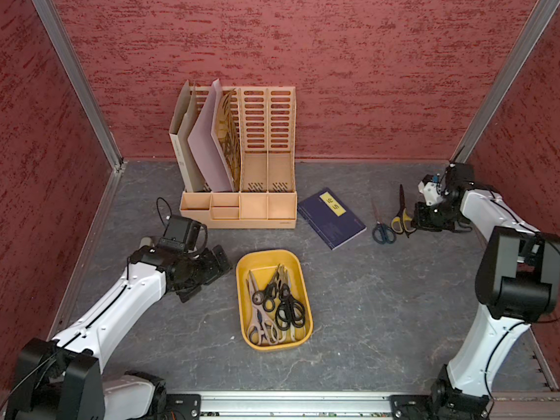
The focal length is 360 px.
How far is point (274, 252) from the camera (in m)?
0.937
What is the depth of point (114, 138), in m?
1.205
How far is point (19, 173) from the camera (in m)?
0.795
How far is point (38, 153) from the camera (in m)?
0.858
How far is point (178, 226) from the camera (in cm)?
68.3
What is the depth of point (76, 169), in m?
1.029
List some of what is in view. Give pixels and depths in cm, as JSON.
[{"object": "large black scissors", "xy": [289, 312], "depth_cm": 85.7}, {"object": "beige cardboard folder", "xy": [186, 160], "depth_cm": 92.9}, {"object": "purple folder", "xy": [202, 142], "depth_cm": 95.7}]
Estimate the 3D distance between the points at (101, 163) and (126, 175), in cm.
9.0
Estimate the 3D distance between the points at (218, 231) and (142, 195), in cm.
29.2
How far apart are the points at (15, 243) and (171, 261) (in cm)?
42.9
